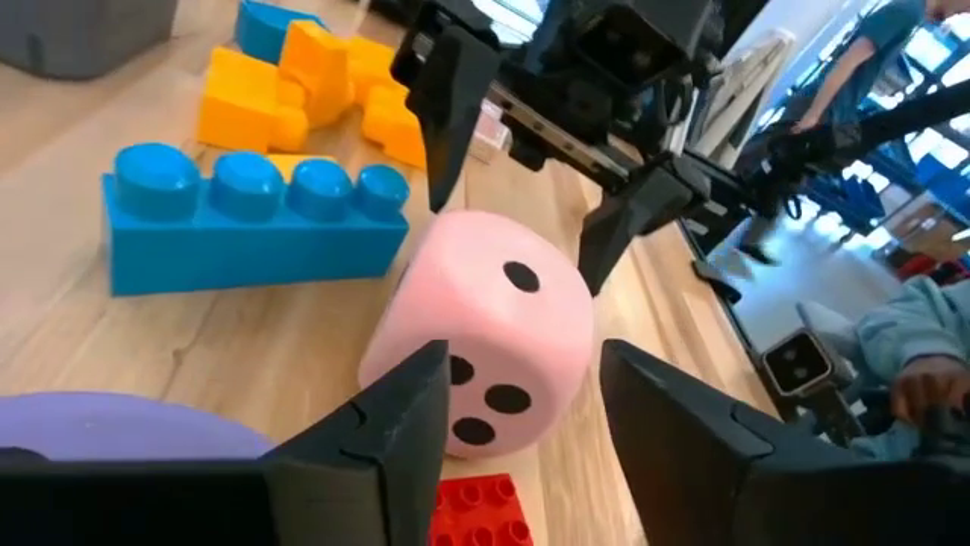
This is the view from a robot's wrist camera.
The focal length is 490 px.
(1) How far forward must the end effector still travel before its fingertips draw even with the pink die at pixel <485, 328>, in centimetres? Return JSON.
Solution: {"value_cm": 5.5}
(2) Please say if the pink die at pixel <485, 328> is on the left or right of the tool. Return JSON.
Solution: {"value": "left"}
